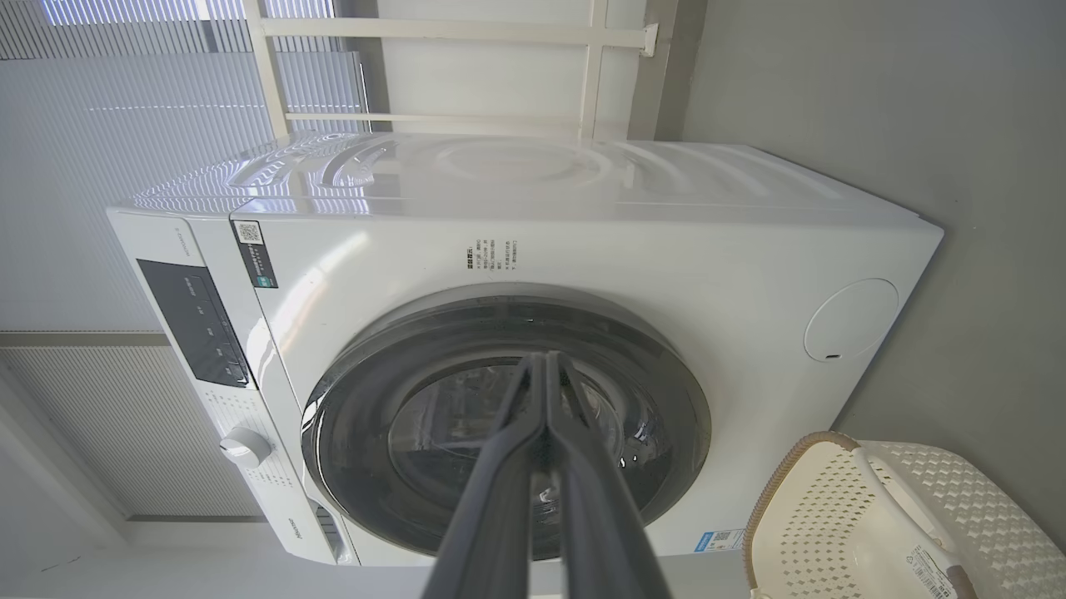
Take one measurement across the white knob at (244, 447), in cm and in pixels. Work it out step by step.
Physical span ≈ 5.1 cm
Endpoints: (230, 432), (260, 463)
Apparent span = √((260 − 230)² + (463 − 432)²) = 43 px
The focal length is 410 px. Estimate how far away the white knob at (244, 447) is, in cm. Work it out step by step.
Distance from the camera = focal length × physical span ÷ apparent span = 410 × 5.1 ÷ 43 = 48.6 cm
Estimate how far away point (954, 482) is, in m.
0.322
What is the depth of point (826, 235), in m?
0.361
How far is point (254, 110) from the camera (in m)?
0.967
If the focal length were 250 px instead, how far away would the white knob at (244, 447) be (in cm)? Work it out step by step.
Distance from the camera = focal length × physical span ÷ apparent span = 250 × 5.1 ÷ 43 = 29.7 cm
